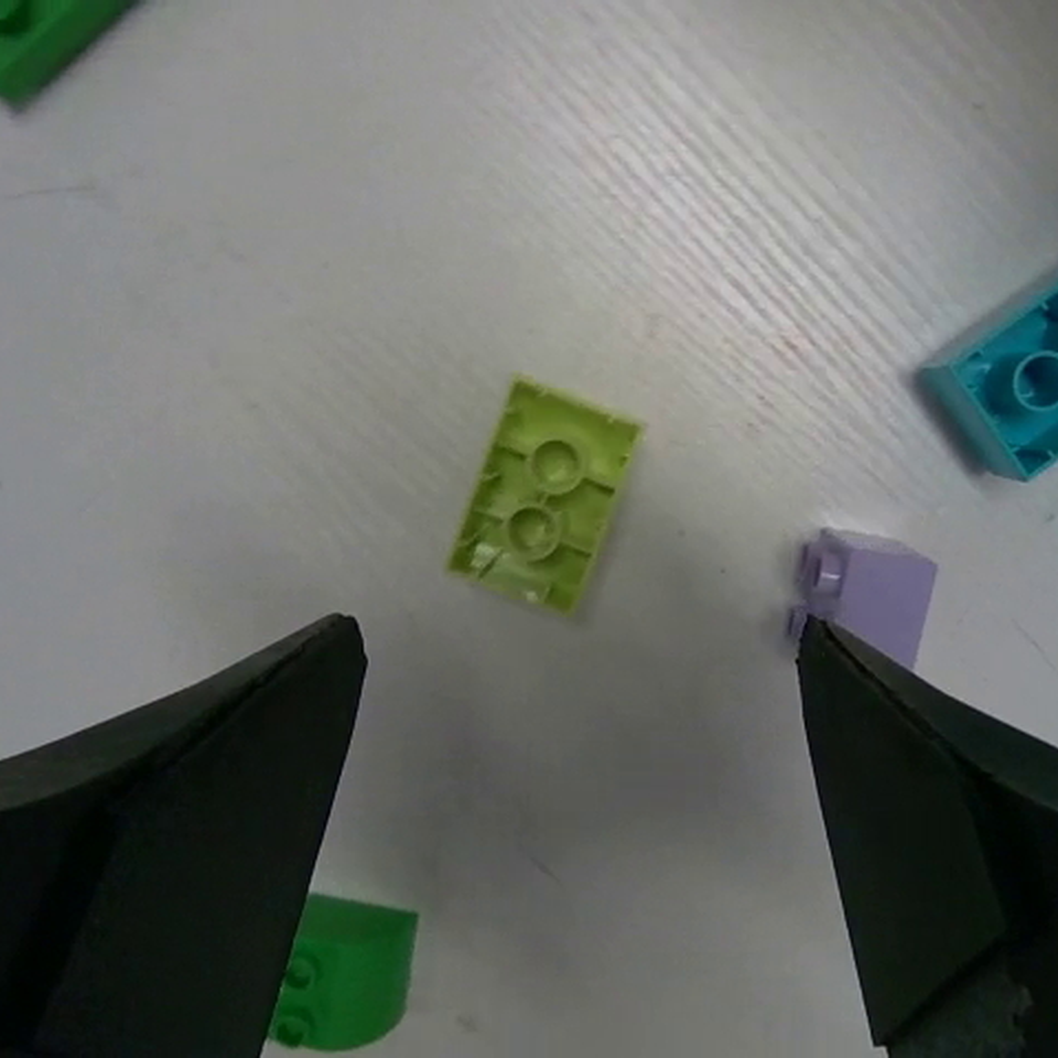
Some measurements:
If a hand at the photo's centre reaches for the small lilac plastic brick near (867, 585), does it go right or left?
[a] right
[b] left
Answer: a
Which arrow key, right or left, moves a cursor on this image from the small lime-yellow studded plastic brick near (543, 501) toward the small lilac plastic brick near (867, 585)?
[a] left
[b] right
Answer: b
